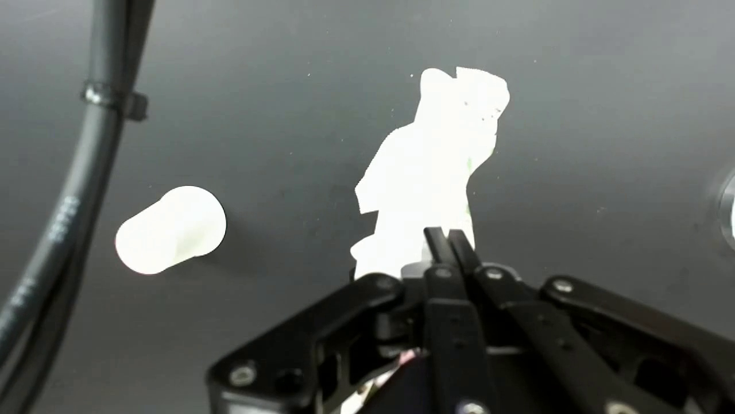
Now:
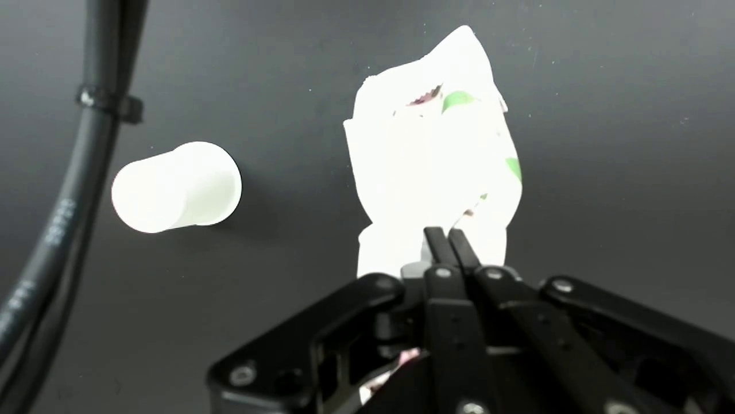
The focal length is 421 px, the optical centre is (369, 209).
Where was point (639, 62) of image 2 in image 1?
[568, 158]
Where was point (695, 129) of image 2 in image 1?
[609, 216]
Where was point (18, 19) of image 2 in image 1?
[42, 67]
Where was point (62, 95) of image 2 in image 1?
[75, 135]
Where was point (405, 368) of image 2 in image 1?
on the gripper
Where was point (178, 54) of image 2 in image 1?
[180, 112]
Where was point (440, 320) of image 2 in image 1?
on the gripper
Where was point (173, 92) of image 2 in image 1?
[172, 142]
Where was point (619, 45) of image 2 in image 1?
[553, 142]
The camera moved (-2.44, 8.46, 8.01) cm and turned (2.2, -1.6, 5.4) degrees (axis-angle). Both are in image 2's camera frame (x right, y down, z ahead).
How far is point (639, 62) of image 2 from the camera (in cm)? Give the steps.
In image 1: (568, 158)
Lens distortion: small
Corrected for the turn = (568, 158) rotated by (-2.2, 1.6, -5.4) degrees = (577, 155)
Parallax in y = 155 - 62 = 93 px
Pixels from centre = 155 - 209 = -54 px
Depth = (focal length * move down - pixels from centre * move ahead) / parallax = (421 * 8.46 - (-54) * 8.01) / 93 = (3561.66 - (-432.54)) / 93 = 3994.2 / 93 = 42.9 cm
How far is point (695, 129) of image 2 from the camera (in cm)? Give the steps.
In image 1: (609, 216)
Lens distortion: small
Corrected for the turn = (609, 216) rotated by (-2.2, 1.6, -5.4) degrees = (625, 209)
Parallax in y = 209 - 129 = 80 px
Pixels from centre = 209 - 209 = 0 px
Depth = (focal length * move down - pixels from centre * move ahead) / parallax = (421 * 8.46 - 0 * 8.01) / 80 = (3561.66 - 0) / 80 = 3561.66 / 80 = 44.5 cm
